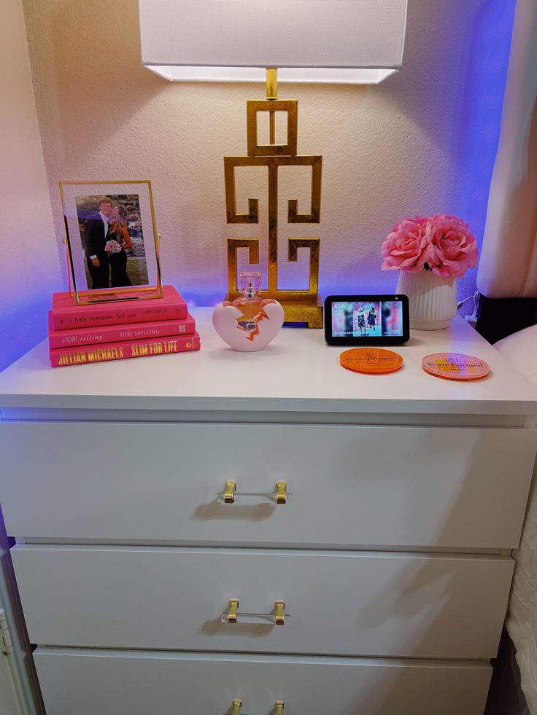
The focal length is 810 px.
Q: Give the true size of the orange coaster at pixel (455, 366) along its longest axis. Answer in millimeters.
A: Looks like 99 mm.
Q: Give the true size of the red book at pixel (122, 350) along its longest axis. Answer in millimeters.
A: Looks like 223 mm.
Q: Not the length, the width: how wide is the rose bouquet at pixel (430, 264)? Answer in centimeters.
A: I'd estimate 15.1 cm.
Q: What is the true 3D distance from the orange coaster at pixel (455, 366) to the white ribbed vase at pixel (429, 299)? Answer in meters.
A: It comes to 0.178 m.
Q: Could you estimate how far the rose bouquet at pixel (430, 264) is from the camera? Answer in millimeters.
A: 1298 mm, roughly.
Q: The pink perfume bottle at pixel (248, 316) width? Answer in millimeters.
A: I'd put it at 105 mm.
